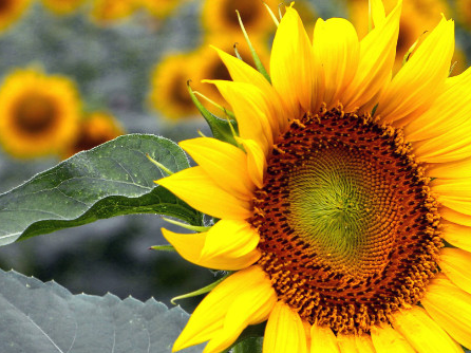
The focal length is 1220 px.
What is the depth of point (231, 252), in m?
0.54
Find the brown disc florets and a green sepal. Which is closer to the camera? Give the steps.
Brown disc florets: at (346, 222), depth ≈ 61.5 cm
Green sepal: at (215, 122), depth ≈ 54.9 cm
Depths: 54.9 < 61.5
Answer: green sepal
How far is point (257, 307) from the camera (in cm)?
54.7
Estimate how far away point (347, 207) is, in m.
0.62
